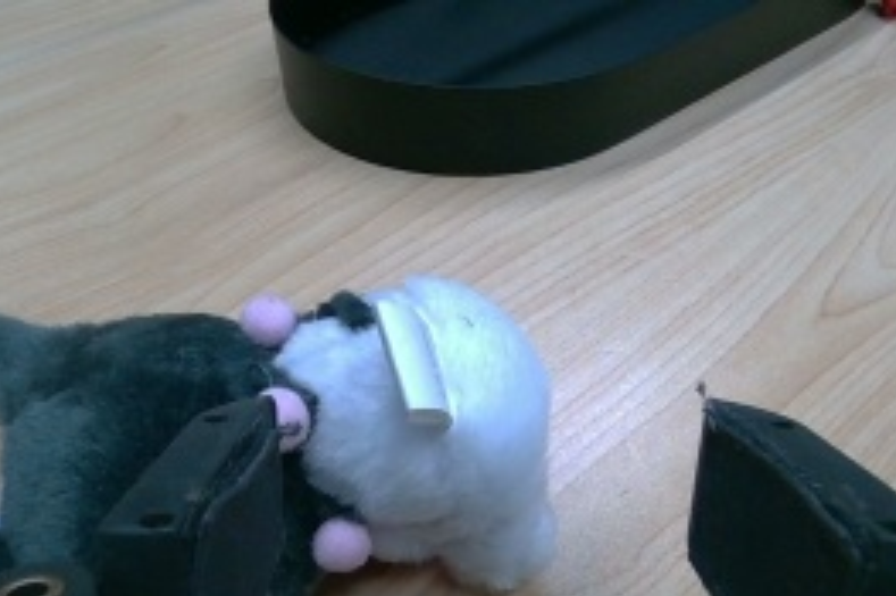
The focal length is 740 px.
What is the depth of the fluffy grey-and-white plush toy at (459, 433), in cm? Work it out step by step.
True size ≈ 4.2 cm
Opposite edges: (312, 480), (549, 406)
Apparent size = √((549 − 312)² + (480 − 406)²) = 248 px
Depth = focal length × true size / apparent size = 740 × 4.2 / 248 = 12.5 cm
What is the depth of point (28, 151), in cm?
26.9
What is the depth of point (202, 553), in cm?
7.1
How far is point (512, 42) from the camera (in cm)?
30.3
